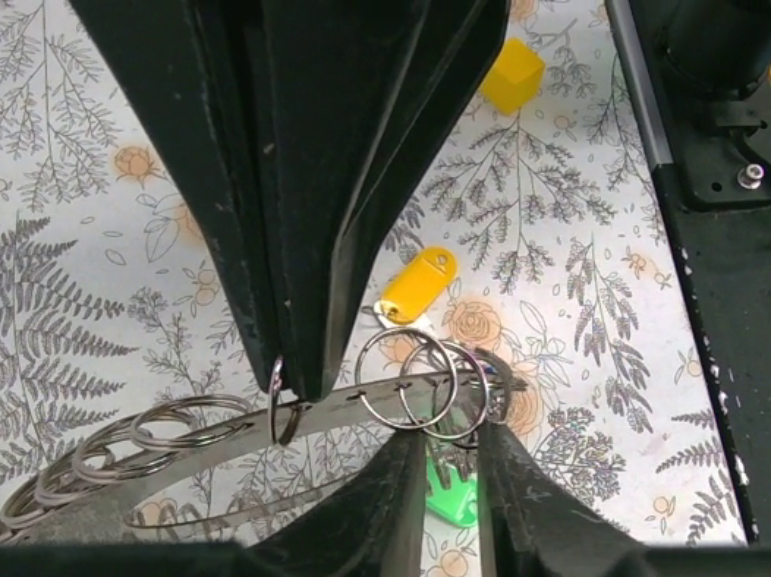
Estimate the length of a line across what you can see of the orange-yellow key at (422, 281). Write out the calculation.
Actual size ≈ 4.8 cm
Endpoints: (388, 317), (450, 252)
Size in pixels = √((450 − 388)² + (317 − 252)²) = 90 px
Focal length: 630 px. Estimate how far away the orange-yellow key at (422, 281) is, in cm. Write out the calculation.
Depth = focal length × actual size ÷ size in pixels = 630 × 4.8 ÷ 90 = 33.6 cm
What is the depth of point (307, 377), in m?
0.109
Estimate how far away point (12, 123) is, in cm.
32.8
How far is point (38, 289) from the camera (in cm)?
30.1
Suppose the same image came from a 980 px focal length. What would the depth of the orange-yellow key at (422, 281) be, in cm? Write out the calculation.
Depth = focal length × actual size ÷ size in pixels = 980 × 4.8 ÷ 90 = 52.3 cm
